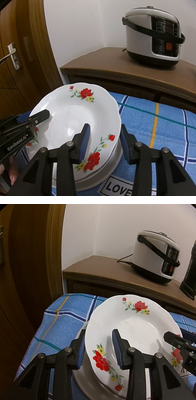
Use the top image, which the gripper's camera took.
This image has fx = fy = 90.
Q1. Can you tell how far pixel <172, 79> is from the camera? Round it.
A1. 7 inches

Q2. depth from camera for the plain white dish at pixel <115, 158>
Round it.
A2. 4 inches

Q3. Which object, pixel <161, 78> or the checked cloth at pixel <174, 135>, has more distance to the camera?
A3. pixel <161, 78>

Q4. If you stretched a string from the plain white dish at pixel <115, 158> straight to the checked cloth at pixel <174, 135>, how long would it be? Round it.
A4. 5 inches

Q5. Guess how far pixel <152, 135> is from the lens. Round it.
A5. 5 inches

Q6. How far does pixel <107, 65> lie from the point of view of this shot? Round it.
A6. 11 inches

Q7. How far is pixel <107, 65> away from pixel <172, 79>? Round it.
A7. 8 inches

